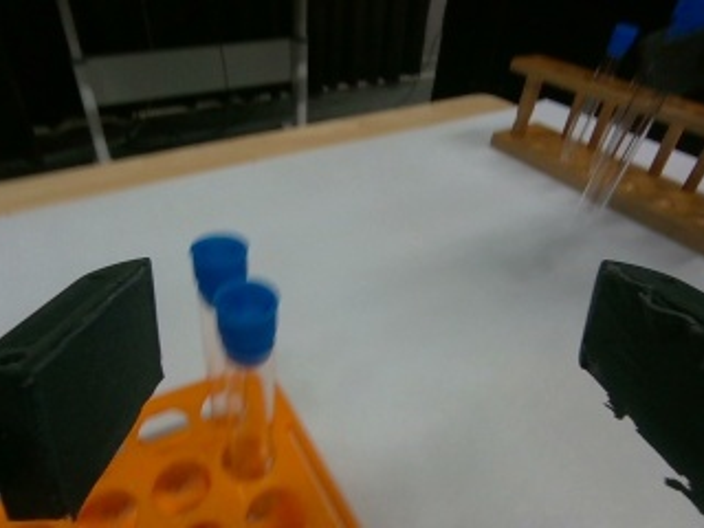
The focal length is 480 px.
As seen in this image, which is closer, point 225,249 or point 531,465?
point 225,249

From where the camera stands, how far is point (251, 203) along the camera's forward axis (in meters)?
0.377

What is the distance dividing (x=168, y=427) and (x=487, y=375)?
16.3 cm

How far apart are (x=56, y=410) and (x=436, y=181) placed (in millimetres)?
395

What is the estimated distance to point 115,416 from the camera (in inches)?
3.06

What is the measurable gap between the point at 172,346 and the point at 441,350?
0.484ft

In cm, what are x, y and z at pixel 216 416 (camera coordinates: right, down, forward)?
(-4.9, 5.5, 16.9)

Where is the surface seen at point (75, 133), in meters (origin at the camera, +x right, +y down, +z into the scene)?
(-1.144, -0.543, 1.907)

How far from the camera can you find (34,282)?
28.6 cm

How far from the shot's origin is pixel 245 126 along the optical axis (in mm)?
2040

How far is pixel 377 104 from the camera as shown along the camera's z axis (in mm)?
2408

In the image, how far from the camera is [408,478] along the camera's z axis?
208 mm

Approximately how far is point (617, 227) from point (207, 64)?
1.593m

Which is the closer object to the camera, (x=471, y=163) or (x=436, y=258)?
(x=436, y=258)

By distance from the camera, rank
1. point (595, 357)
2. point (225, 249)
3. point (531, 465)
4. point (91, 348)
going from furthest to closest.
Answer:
point (531, 465) > point (225, 249) > point (595, 357) > point (91, 348)

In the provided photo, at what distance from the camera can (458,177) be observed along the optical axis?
0.437 m

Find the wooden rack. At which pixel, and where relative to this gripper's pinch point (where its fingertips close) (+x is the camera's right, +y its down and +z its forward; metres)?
[654,166], offset (0.259, -0.093, 0.314)

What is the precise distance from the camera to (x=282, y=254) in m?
0.328
